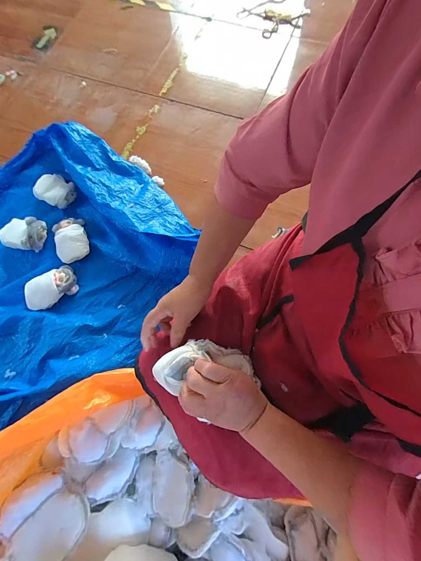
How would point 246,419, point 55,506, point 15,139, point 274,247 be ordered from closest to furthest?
1. point 246,419
2. point 274,247
3. point 55,506
4. point 15,139

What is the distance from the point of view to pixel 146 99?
113.2 cm

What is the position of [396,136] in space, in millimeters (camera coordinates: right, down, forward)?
(123, -96, 162)

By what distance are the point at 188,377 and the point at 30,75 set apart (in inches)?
60.92

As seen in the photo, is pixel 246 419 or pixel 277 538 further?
pixel 277 538

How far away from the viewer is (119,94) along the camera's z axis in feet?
3.688

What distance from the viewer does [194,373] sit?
34.4cm

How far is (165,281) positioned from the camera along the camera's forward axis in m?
0.868

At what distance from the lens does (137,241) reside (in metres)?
0.851

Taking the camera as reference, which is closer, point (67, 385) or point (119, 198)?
point (67, 385)

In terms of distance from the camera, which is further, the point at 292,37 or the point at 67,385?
the point at 292,37

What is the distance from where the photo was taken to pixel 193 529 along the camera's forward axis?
541 mm

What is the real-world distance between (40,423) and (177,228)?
2.181 feet

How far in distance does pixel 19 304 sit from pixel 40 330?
0.134 meters

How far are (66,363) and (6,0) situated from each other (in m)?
1.783

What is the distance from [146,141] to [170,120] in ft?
0.500

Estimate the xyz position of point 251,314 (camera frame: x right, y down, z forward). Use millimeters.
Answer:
(70, 59, 419)

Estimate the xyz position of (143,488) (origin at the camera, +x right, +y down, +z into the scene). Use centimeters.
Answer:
(-16.3, 51.1, 59.9)

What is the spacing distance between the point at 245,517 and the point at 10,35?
2.146 meters

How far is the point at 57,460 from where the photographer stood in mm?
597

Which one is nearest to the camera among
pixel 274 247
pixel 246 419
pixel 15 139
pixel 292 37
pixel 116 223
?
pixel 246 419

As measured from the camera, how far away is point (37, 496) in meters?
0.529

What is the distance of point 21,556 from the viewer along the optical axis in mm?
478
